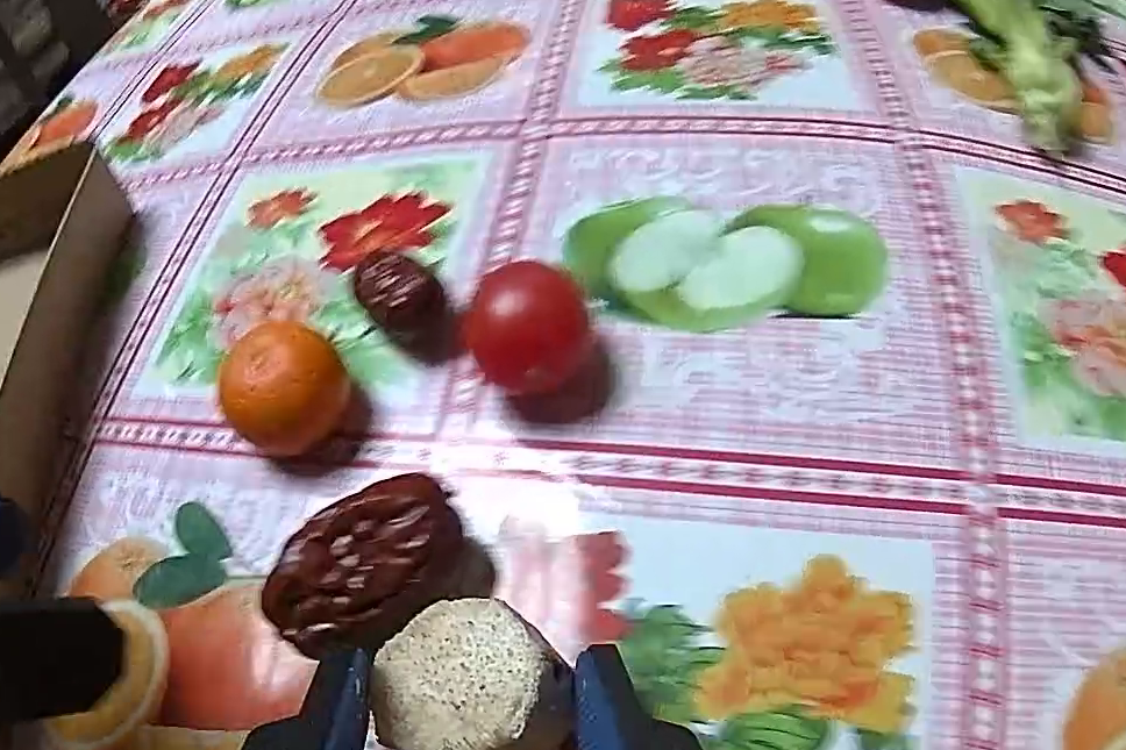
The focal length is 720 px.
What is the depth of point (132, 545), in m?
0.182
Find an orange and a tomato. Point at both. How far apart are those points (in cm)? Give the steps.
Orange: at (283, 385), depth ≈ 16.4 cm
Tomato: at (528, 337), depth ≈ 15.1 cm
Gap across the image ≈ 5.7 cm
Depth gap = 16.4 - 15.1 = 1.3 cm
Total distance = √(gap across the image² + depth gap²) = √(5.7² + 1.3²) = 5.8 cm
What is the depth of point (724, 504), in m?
0.144
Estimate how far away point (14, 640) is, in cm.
8.6
